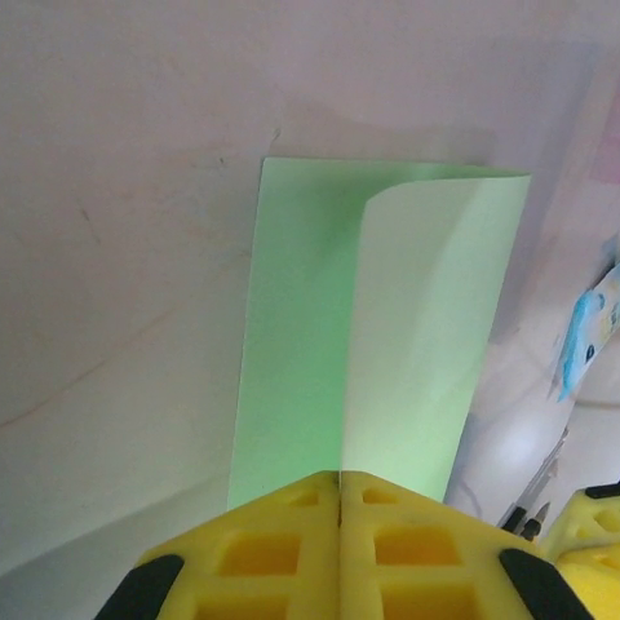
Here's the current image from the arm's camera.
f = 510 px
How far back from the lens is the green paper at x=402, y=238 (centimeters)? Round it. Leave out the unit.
12
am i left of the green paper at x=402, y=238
Yes.
